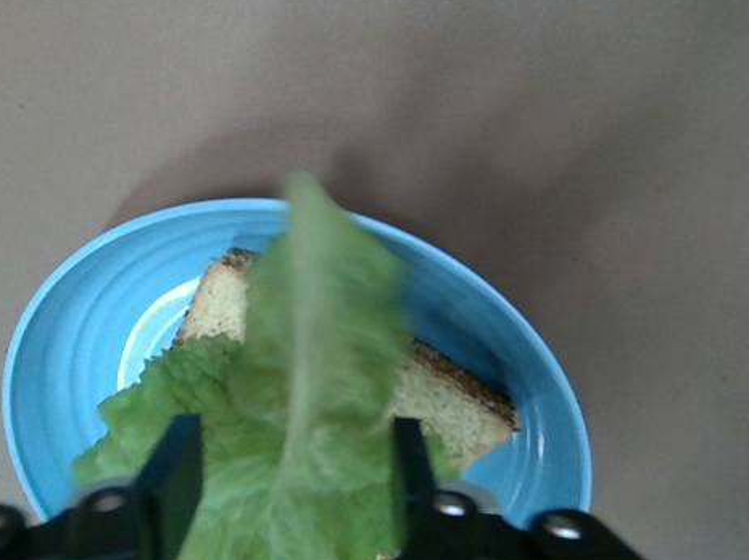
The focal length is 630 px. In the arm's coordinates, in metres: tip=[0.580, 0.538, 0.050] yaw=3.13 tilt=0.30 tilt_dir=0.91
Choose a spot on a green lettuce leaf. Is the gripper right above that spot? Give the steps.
Green lettuce leaf: pixel (305, 383)
Spot straight below the gripper: (299, 451)
Gap right in the image ≈ 0.003 m
Gap up in the image ≈ 0.024 m
Image right, in the arm's axes = (cos(yaw), sin(yaw)) = (cos(3.13), sin(3.13)) = (-1.000, 0.012)
Image up, in the arm's axes = (-sin(yaw), cos(yaw)) = (-0.012, -1.000)
Move = gap right · image right + gap up · image up = 0.003 · (-1.000, 0.012) + 0.024 · (-0.012, -1.000) = (-0.003, -0.024) m
Target = tip + move = (0.580, 0.538) + (-0.003, -0.024) = (0.577, 0.514) m
Length of the move = √((-0.003)² + (-0.024)²) = 0.024 m
Lined up (within 0.02 m)? 0.024 ≥ 0.02, so no
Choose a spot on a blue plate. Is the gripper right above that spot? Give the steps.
Blue plate: pixel (63, 367)
Spot straight below the gripper: (299, 451)
Gap right in the image ≈ -0.093 m
Gap up in the image ≈ -0.007 m, after correcting for the viewing angle (in raw pixels, the point is above the landing spot)
Image right, in the arm's axes = (cos(yaw), sin(yaw)) = (cos(3.13), sin(3.13)) = (-1.000, 0.012)
Image up, in the arm's axes = (-sin(yaw), cos(yaw)) = (-0.012, -1.000)
Move = gap right · image right + gap up · image up = -0.093 · (-1.000, 0.012) + (-0.007) · (-0.012, -1.000) = (0.093, 0.006) m
Target = tip + move = (0.580, 0.538) + (0.093, 0.006) = (0.673, 0.544) m
Length of the move = √(0.093² + 0.006²) = 0.093 m
Lined up (within 0.02 m)? 0.093 ≥ 0.02, so no
